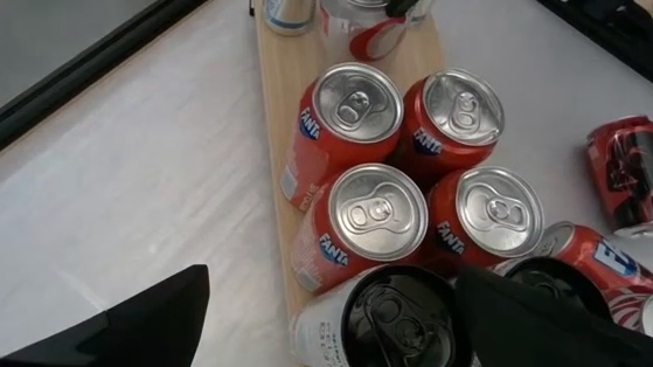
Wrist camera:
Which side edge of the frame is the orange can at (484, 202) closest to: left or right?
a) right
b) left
a
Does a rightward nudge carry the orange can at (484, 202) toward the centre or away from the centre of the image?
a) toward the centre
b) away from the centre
b
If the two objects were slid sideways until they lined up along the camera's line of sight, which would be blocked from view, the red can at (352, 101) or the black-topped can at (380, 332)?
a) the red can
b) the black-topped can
a
